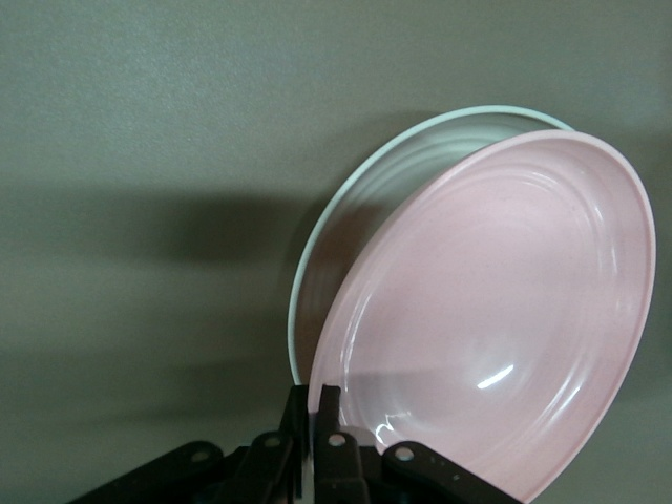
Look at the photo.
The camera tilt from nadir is 21 deg.
